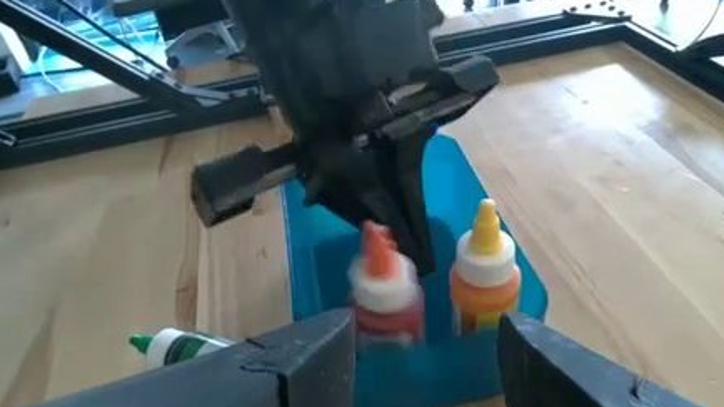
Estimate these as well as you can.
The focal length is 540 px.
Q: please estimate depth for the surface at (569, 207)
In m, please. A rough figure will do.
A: 0.41 m
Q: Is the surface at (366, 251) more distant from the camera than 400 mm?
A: No
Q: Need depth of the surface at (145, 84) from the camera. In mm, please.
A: 566 mm
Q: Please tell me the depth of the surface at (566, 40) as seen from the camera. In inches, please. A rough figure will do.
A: 25 in
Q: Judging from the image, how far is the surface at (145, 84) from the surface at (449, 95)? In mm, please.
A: 374 mm
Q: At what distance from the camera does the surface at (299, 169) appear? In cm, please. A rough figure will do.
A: 28 cm
